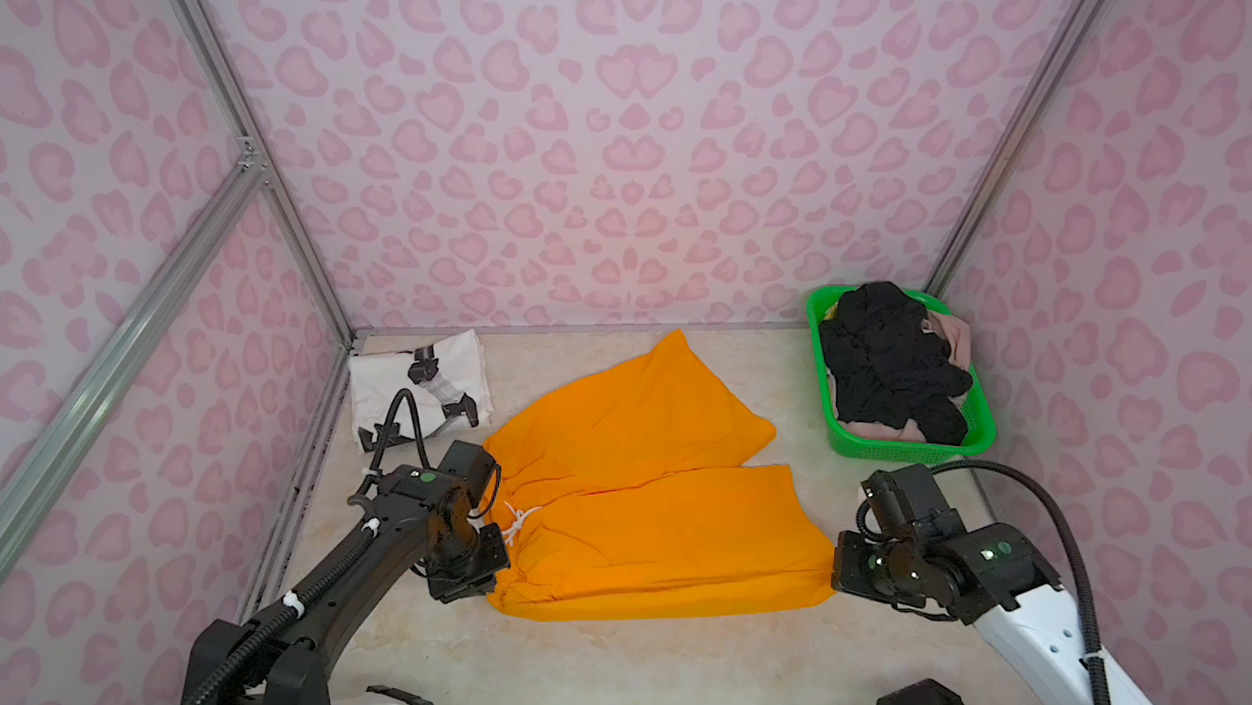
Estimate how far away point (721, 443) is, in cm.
104.2
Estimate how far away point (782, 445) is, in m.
1.066
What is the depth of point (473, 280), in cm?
117.7
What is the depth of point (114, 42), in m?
0.697
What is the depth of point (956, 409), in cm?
100.3
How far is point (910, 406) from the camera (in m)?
1.001
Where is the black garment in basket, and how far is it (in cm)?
(888, 370), 102.0 cm
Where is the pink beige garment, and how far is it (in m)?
(957, 333), 1.055 m
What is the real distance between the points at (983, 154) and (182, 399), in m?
1.274
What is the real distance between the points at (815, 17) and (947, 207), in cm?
43.4
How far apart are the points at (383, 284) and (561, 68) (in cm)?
54.8
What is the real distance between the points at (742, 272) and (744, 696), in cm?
73.8
